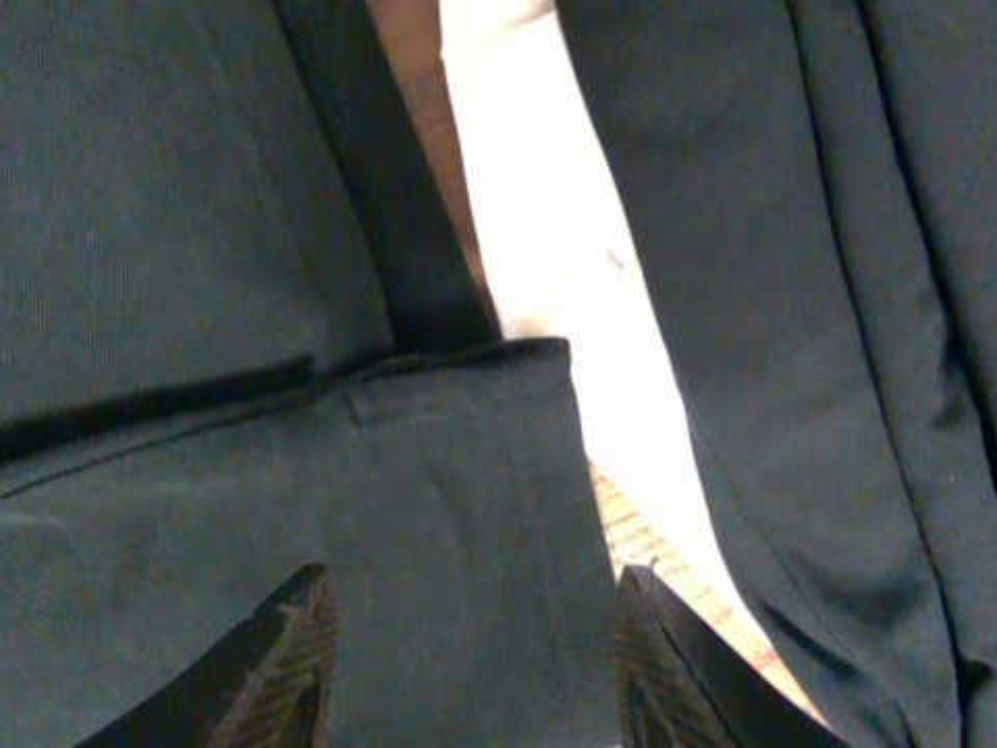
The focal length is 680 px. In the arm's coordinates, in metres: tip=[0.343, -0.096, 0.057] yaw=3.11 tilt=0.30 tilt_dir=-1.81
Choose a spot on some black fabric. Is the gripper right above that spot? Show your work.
Black fabric: at (28, 599)
Going straight down, the gripper lands at: (458, 479)
Error right in the image: about -0.104 m
Error up in the image: about -0.030 m
Image right, in the arm's axes = (cos(yaw), sin(yaw)) = (cos(3.11), sin(3.11)) = (-1.000, 0.032)
Image up, in the arm's axes = (-sin(yaw), cos(yaw)) = (-0.032, -1.000)
Move = error right * image right + error up * image up = -0.104 * (-1.000, 0.032) + (-0.030) * (-0.032, -1.000) = (0.105, 0.027) m
Target = tip + move = (0.343, -0.096) + (0.105, 0.027) = (0.448, -0.069) m
Length of the move = sqrt(0.105^2 + 0.027^2) = 0.108 m
Lined up (within 0.02 m)? 0.108 >= 0.02, so no
